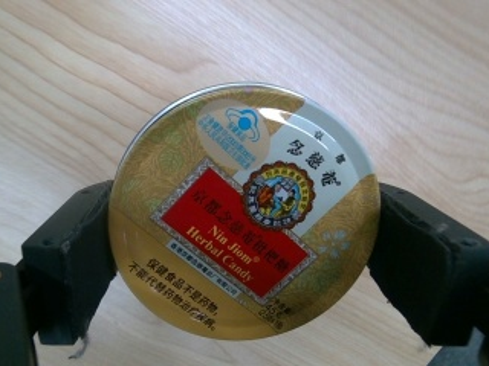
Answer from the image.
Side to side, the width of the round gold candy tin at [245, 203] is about 5.9 centimetres.
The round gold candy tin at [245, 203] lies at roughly 7.1 centimetres from the camera.
